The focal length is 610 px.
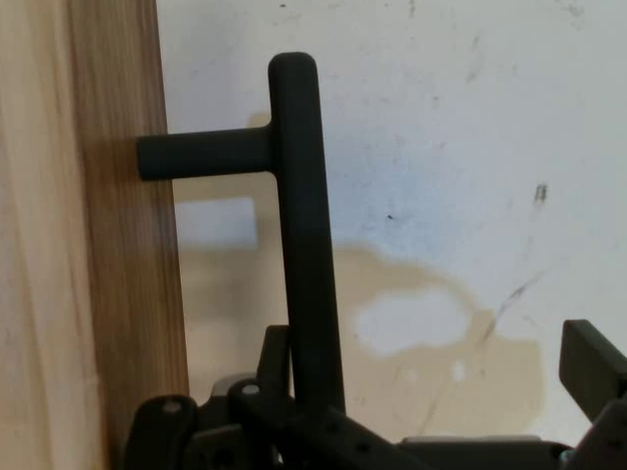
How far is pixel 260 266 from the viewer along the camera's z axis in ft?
0.818

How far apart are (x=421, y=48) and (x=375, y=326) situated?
0.384 ft

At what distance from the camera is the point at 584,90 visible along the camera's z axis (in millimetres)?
256

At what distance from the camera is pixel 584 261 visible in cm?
25.5

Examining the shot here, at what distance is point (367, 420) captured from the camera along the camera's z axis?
0.822 ft

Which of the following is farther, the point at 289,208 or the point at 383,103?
the point at 383,103

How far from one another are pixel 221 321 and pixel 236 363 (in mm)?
18

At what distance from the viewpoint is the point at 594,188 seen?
0.255 m

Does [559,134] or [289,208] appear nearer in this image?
[289,208]

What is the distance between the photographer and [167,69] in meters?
0.249

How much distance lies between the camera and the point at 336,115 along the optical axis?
252mm

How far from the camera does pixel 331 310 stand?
17.8 cm

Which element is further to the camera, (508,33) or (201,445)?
(508,33)

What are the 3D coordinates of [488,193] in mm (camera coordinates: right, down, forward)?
(73, -17, 254)

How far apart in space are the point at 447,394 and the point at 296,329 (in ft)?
0.342

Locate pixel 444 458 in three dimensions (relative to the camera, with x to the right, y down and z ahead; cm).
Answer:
(2.3, 3.9, 10.7)

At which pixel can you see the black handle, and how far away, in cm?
[302, 227], 17.5 cm

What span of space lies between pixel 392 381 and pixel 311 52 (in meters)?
0.140
